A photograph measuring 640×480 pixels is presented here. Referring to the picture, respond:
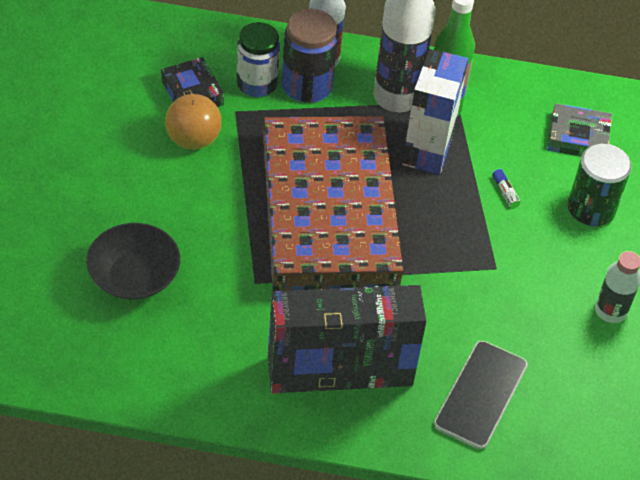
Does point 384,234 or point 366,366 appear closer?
point 366,366

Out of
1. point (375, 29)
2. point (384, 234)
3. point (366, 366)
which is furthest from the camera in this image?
point (375, 29)

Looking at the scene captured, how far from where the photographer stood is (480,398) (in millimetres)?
2020

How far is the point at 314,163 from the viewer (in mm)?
2202

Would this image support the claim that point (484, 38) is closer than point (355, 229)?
No

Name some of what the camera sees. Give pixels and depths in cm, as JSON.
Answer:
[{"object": "box", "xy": [434, 111], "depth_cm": 216.6}, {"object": "can", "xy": [599, 184], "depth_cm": 214.8}]

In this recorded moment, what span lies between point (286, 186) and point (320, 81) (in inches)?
8.60

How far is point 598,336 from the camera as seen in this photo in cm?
210.5

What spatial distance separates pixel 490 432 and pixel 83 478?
121.8cm

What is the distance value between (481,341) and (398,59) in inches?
18.13

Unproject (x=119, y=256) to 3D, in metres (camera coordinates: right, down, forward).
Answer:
(-0.286, 0.024, 2.131)

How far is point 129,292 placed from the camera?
6.877 ft

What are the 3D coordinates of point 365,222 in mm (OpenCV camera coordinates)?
(65, -25, 2140)

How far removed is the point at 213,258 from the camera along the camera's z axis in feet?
7.04

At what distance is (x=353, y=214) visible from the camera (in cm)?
214.8

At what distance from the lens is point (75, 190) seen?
2.21 m

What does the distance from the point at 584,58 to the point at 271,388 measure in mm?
2025

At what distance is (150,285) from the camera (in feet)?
6.91
